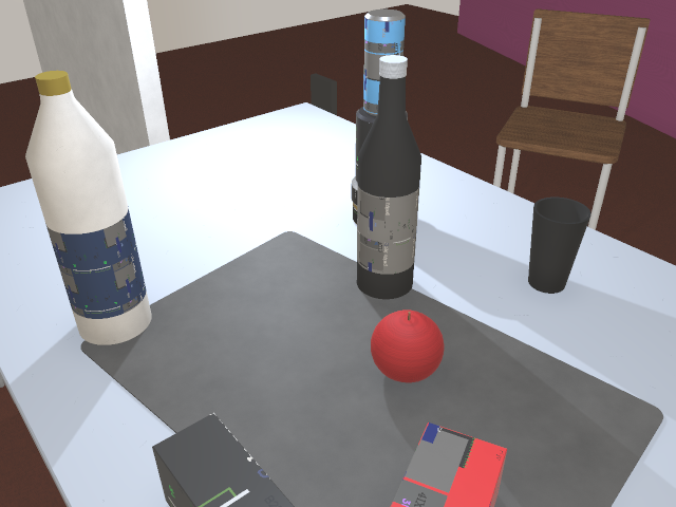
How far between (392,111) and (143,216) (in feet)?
1.632

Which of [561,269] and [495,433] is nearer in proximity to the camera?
[495,433]

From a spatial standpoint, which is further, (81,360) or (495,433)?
(81,360)

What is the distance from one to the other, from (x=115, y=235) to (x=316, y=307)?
262 mm

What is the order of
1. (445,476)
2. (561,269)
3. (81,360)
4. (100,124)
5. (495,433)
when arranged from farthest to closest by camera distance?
1. (100,124)
2. (561,269)
3. (81,360)
4. (495,433)
5. (445,476)

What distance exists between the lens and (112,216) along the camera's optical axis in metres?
0.675

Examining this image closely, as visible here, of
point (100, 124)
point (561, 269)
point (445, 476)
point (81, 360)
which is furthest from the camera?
point (100, 124)

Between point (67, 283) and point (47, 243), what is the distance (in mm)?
273

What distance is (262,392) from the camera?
682 mm

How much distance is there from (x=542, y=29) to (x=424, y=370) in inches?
86.96

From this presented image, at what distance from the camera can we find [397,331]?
0.657 metres

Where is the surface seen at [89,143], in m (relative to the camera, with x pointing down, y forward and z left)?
(-0.111, 0.633, 0.251)

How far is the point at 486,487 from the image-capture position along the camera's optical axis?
19.89 inches

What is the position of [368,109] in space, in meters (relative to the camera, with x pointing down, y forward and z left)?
(-0.202, 0.879, -0.042)

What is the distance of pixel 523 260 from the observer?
0.897m

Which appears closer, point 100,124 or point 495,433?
point 495,433

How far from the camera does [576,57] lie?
2482 millimetres

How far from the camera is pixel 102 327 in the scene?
2.408ft

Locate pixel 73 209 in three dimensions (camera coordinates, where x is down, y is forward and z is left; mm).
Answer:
(-45, 648, 273)

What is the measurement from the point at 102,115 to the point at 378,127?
132.4 cm

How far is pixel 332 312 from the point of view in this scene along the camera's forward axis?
79.8 centimetres

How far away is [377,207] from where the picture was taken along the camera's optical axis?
0.748m

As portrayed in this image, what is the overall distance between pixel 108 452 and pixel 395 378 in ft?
0.981
